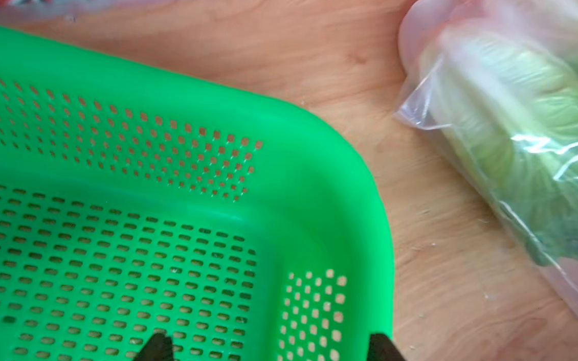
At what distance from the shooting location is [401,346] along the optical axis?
24.6cm

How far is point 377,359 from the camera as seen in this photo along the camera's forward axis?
91 millimetres

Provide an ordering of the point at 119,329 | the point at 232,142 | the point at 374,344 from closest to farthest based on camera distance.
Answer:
the point at 374,344
the point at 232,142
the point at 119,329

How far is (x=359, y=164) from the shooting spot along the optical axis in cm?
16.6

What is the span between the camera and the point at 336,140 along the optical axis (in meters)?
0.166

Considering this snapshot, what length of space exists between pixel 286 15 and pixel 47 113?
0.212 meters

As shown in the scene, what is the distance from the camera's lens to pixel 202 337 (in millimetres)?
214

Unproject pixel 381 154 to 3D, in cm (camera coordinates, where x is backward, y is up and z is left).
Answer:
(-28.6, 2.1, -7.6)

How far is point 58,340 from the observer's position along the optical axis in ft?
0.637

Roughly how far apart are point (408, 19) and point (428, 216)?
0.181 metres

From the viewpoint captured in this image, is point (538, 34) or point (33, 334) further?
point (538, 34)

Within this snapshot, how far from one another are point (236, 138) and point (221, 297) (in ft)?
0.337

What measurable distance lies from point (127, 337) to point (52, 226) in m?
0.078

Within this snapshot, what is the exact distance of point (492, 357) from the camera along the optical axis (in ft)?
0.851

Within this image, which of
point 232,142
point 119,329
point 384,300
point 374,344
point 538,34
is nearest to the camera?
point 374,344

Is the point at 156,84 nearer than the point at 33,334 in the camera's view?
Yes

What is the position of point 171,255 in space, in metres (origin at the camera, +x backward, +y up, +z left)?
(-0.219, -0.044, 0.075)

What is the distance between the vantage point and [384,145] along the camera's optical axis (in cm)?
28.9

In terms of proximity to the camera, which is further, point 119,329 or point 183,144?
point 119,329

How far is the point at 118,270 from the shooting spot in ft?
0.701

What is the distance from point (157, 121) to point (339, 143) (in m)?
0.090

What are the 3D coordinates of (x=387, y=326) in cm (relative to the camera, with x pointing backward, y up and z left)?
(-14.7, -5.6, -4.0)

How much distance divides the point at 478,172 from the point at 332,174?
143 millimetres
